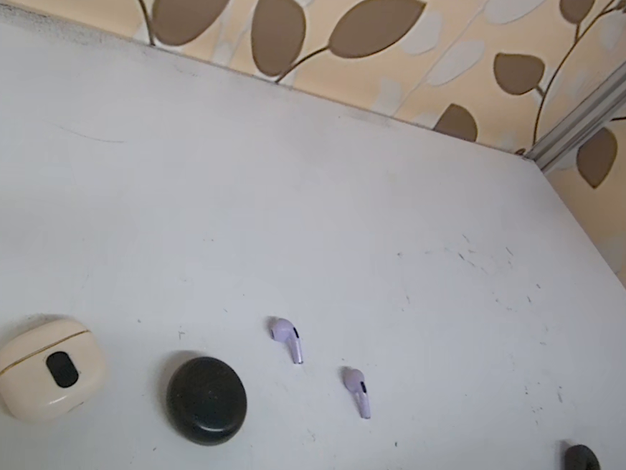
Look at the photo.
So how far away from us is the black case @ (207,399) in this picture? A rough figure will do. roughly 27 centimetres
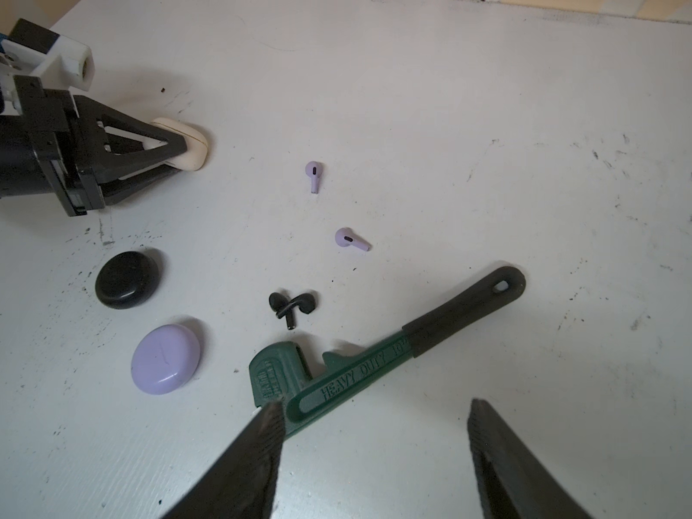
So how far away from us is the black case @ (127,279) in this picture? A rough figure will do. roughly 27 centimetres
